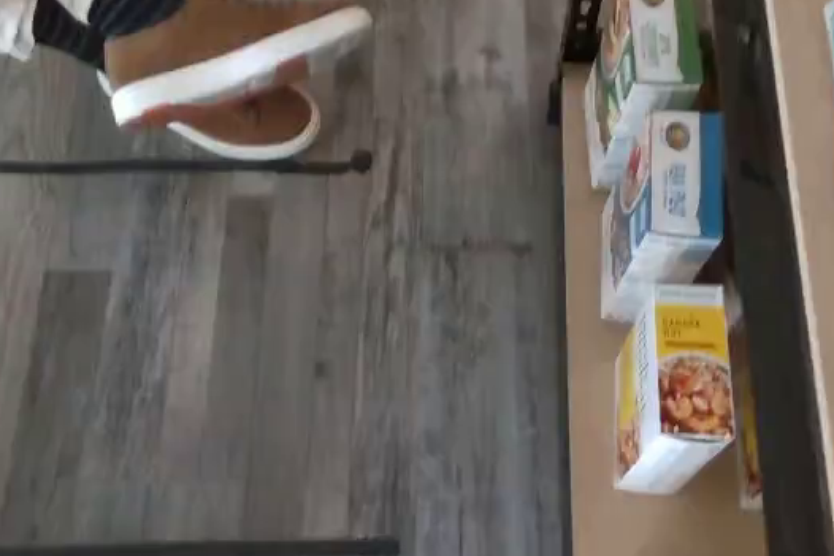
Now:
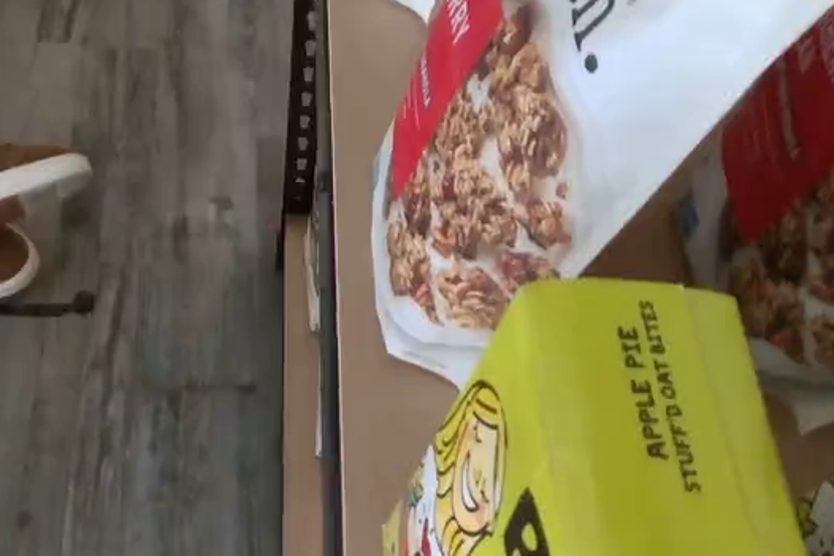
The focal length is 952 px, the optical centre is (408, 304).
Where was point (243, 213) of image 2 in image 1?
[512, 63]
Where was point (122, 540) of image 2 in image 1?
[410, 392]
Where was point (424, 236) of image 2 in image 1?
out of view
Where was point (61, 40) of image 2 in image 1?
out of view
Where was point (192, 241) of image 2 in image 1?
[462, 95]
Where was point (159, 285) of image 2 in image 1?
[432, 142]
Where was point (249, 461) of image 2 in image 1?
[528, 321]
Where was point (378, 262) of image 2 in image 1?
out of view
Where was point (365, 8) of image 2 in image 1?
out of view
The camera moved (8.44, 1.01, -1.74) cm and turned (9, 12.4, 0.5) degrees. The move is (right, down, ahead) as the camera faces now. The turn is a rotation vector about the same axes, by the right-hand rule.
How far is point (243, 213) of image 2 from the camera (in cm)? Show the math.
In image 1: (512, 63)
Lens distortion: small
Without the rotation = (512, 63) rotated by (-9, -12.4, -0.5) degrees = (303, 218)
Parallax in x = 303 - 243 = 60 px
Pixels from centre = 303 - 408 = -105 px
Depth = (focal length * move right - pixels from centre * move ahead) / parallax = (952 * 8.44 - (-105) * (-1.74)) / 60 = (8034.88 - 182.7) / 60 = 7852.18 / 60 = 130.9 cm
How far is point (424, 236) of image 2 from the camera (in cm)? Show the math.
In image 1: out of view, so can't triangulate
Depth ~ 31.3 cm
